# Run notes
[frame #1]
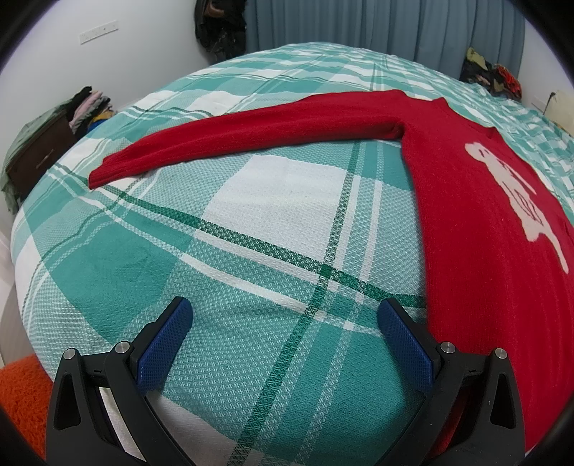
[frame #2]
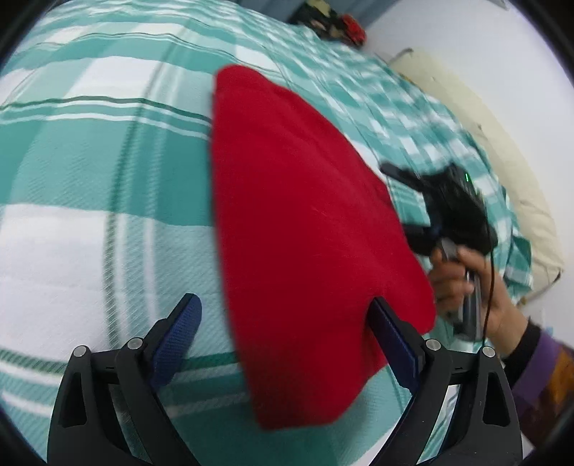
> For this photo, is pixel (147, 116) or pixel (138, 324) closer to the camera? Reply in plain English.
pixel (138, 324)
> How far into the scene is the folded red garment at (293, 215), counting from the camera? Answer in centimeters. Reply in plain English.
It's roughly 11.0 centimetres from the lens.
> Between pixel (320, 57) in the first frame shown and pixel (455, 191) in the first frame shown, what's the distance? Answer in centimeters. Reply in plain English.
My estimate is 63.0 centimetres.
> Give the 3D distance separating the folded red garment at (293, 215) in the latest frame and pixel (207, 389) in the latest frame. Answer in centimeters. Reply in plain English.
~8.9 centimetres
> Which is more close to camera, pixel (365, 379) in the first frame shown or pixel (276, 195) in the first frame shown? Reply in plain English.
That would be pixel (365, 379) in the first frame shown.
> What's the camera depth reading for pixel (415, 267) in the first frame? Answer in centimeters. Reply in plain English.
About 9.6 centimetres.
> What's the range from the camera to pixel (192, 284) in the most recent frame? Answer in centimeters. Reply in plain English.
Approximately 8.4 centimetres.
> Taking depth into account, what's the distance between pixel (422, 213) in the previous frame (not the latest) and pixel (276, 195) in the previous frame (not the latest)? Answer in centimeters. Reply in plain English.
It's about 9.1 centimetres.
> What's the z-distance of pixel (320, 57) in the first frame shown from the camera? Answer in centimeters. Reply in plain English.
Estimated at 50.0 centimetres.
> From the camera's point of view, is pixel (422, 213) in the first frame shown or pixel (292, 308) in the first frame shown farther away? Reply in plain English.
My answer is pixel (422, 213) in the first frame shown.
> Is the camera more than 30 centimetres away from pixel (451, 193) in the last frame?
No.
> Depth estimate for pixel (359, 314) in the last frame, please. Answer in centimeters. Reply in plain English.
10.4 centimetres, roughly.
